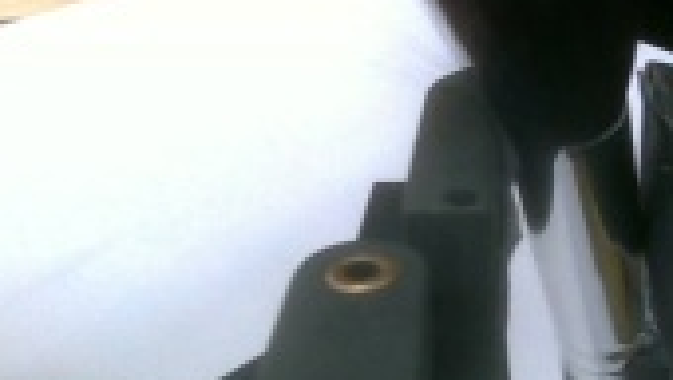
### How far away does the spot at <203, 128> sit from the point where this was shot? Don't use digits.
Four hundred millimetres

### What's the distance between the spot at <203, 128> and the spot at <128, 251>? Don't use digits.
Eighty-three millimetres

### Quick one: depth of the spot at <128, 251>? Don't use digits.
Three hundred thirty-five millimetres

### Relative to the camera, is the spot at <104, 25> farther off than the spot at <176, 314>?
Yes

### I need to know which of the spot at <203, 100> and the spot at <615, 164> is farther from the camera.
The spot at <203, 100>

